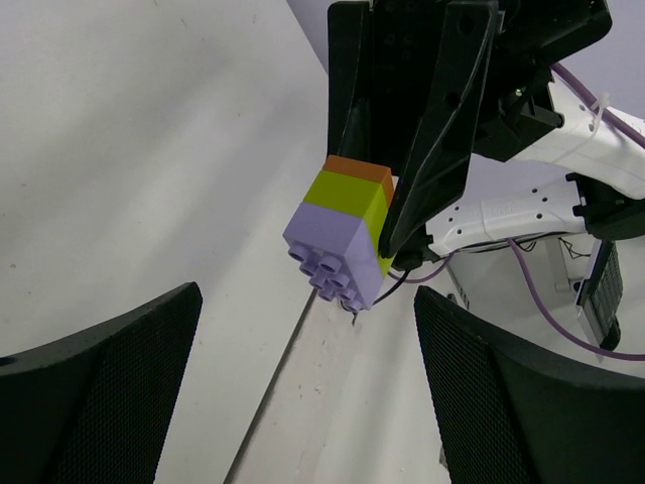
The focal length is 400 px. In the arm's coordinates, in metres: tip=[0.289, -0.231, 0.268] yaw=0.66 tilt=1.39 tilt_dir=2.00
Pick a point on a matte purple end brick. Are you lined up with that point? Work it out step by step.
Matte purple end brick: pixel (330, 242)
Where the gripper would land if lowered straight down: (47, 344)
Error right in the image ≈ 0.012 m
Error up in the image ≈ 0.024 m
Image right, in the arm's axes = (cos(yaw), sin(yaw)) = (cos(0.66), sin(0.66)) = (0.790, 0.613)
Image up, in the arm's axes = (-sin(yaw), cos(yaw)) = (-0.613, 0.790)
Move = error right × image right + error up × image up = 0.012 × (0.790, 0.613) + 0.024 × (-0.613, 0.790) = (-0.005, 0.026) m
New position = tip + move = (0.289, -0.231) + (-0.005, 0.026) = (0.284, -0.205) m
Length of the move = √((-0.005)² + 0.026²) = 0.026 m
Lined up (within 0.02 m)? 0.026 ≥ 0.02, so no
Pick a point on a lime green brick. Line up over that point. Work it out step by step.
Lime green brick: pixel (350, 196)
Where the gripper would land if lowered straight down: (47, 344)
Error right in the image ≈ 0.018 m
Error up in the image ≈ 0.046 m
Image right, in the arm's axes = (cos(yaw), sin(yaw)) = (cos(0.66), sin(0.66)) = (0.790, 0.613)
Image up, in the arm's axes = (-sin(yaw), cos(yaw)) = (-0.613, 0.790)
Move = error right × image right + error up × image up = 0.018 × (0.790, 0.613) + 0.046 × (-0.613, 0.790) = (-0.014, 0.047) m
New position = tip + move = (0.289, -0.231) + (-0.014, 0.047) = (0.275, -0.184) m
Length of the move = √((-0.014)² + 0.047²) = 0.049 m
Lined up already (within 0.02 m)? 0.049 ≥ 0.02, so no
